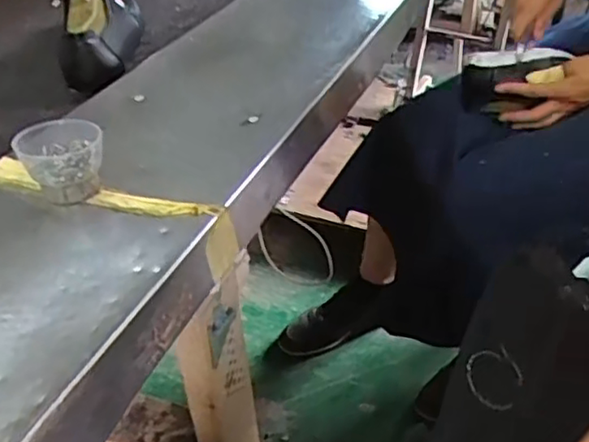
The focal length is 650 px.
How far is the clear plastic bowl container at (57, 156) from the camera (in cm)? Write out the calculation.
Opposite edges: (11, 147), (102, 147)
True span ≈ 7.5 cm
Span in pixels = 102 - 11 = 91 px
Distance from the camera = focal length * true span / span in pixels = 650 * 7.5 / 91 = 53.6 cm
